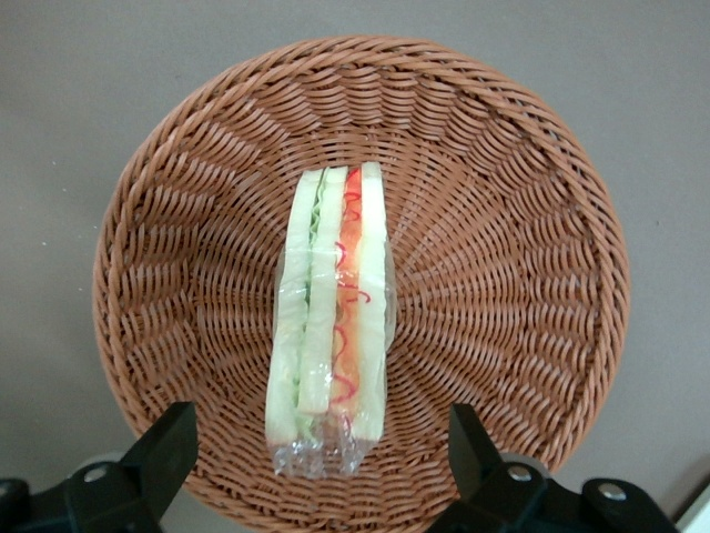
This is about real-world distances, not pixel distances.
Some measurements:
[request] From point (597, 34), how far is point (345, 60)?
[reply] about 165 mm
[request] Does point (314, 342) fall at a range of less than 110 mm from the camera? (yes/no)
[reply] no
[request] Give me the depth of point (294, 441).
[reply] about 171 mm
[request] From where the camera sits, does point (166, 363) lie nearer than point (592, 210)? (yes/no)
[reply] no
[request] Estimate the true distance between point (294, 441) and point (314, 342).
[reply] about 40 mm
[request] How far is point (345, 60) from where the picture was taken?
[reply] about 211 mm
